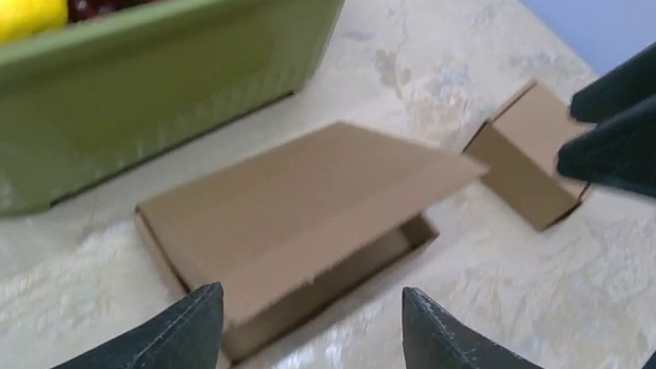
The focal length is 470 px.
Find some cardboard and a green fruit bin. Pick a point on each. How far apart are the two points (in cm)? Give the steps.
Cardboard: at (296, 224), depth ≈ 28.4 cm
Green fruit bin: at (53, 112), depth ≈ 25.8 cm
Gap in the image plane ≈ 14.7 cm
Depth gap = 28.4 − 25.8 = 2.6 cm
Distance = √(gap in the image plane² + depth gap²) = √(14.7² + 2.6²) = 14.9 cm
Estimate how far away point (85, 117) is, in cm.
27.9
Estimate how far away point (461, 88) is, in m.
0.538
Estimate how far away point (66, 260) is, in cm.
33.3
